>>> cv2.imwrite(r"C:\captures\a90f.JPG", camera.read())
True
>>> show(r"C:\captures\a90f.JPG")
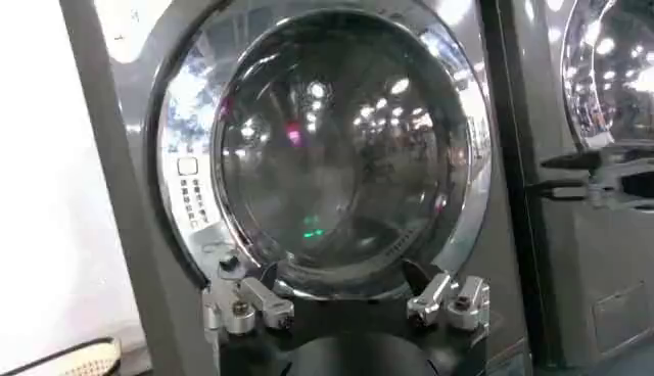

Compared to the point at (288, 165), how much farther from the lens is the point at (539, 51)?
0.150 m

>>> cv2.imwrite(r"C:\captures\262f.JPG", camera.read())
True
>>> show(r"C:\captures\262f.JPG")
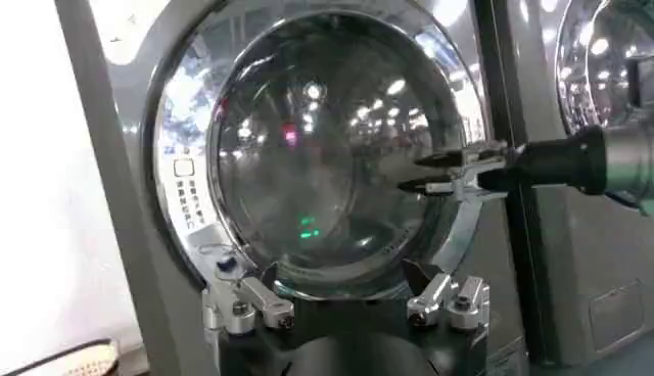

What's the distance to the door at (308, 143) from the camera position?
0.545 m

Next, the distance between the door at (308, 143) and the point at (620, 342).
0.831 m

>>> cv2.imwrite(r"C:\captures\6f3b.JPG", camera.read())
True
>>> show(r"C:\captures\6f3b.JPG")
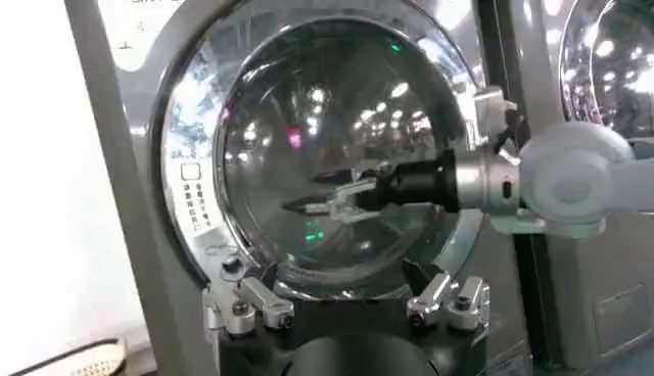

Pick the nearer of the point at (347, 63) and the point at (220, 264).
The point at (220, 264)

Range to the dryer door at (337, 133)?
0.551 m

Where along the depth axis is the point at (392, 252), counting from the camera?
0.589 m

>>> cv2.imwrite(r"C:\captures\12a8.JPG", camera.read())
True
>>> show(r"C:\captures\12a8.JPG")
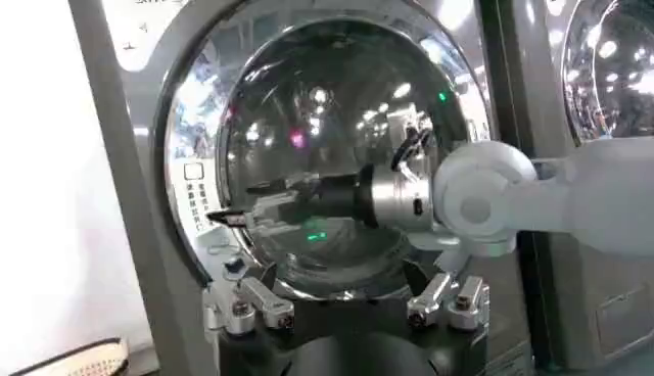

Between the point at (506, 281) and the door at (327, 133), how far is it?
0.484 m

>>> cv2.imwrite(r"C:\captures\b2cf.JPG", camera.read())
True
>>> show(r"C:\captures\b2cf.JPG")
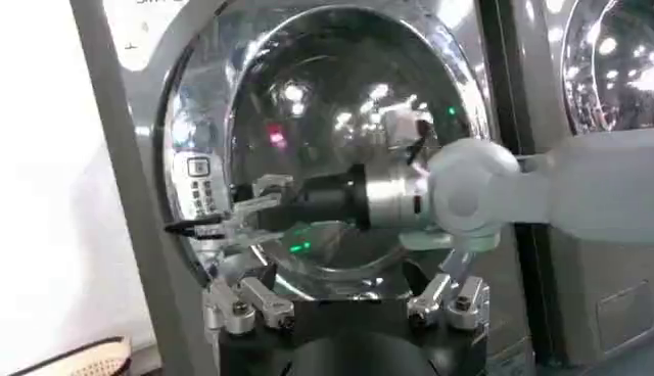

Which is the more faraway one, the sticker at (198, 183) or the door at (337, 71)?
The door

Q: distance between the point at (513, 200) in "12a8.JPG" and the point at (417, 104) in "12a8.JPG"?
0.342 m

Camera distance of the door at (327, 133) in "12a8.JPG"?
0.545 m

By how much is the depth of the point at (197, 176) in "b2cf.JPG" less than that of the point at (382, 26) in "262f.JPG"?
0.086 m

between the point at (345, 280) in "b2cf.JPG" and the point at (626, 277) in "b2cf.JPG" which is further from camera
The point at (626, 277) in "b2cf.JPG"

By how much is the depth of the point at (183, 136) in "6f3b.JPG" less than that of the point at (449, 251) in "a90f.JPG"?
0.146 m

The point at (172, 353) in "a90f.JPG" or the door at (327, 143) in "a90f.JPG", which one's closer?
The point at (172, 353) in "a90f.JPG"

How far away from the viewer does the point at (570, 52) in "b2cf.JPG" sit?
0.701 m

